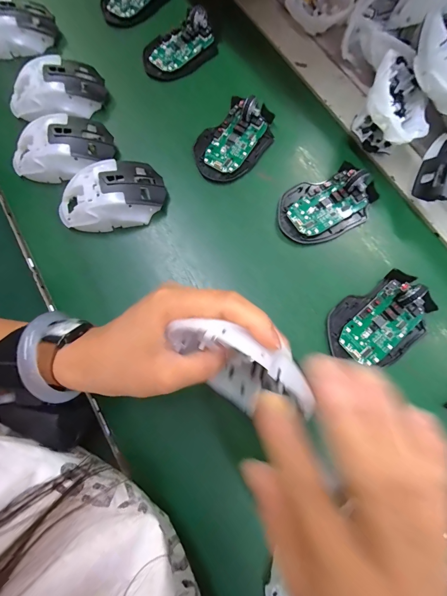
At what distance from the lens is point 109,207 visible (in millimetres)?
290

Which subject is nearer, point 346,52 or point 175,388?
point 175,388

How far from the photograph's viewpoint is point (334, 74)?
1.220 ft

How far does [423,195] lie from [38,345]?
0.37 m

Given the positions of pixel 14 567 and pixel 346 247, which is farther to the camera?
pixel 346 247

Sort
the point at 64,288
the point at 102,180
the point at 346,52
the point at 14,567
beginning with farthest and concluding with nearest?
the point at 346,52 > the point at 64,288 > the point at 102,180 > the point at 14,567

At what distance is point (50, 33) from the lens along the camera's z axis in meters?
0.37

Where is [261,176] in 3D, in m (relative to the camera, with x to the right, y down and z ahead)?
(0.044, -0.141, 0.330)

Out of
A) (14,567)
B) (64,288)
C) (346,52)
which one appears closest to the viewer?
(14,567)

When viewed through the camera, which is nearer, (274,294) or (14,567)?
(14,567)

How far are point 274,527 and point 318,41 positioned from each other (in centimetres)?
52.7

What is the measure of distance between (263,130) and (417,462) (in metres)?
0.35

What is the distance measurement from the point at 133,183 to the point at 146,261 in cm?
8.1

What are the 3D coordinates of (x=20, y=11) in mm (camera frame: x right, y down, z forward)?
(-246, -346, 344)

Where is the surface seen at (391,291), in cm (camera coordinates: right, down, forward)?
(16.5, -0.7, 27.9)

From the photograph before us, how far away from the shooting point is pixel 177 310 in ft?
0.54

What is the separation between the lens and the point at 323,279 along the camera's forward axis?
0.995ft

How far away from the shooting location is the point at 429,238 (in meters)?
0.34

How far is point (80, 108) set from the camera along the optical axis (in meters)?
0.34

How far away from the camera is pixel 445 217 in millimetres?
317

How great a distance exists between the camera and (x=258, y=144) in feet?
1.10

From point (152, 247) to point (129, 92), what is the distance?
0.713 ft

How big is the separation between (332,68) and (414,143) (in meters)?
0.15
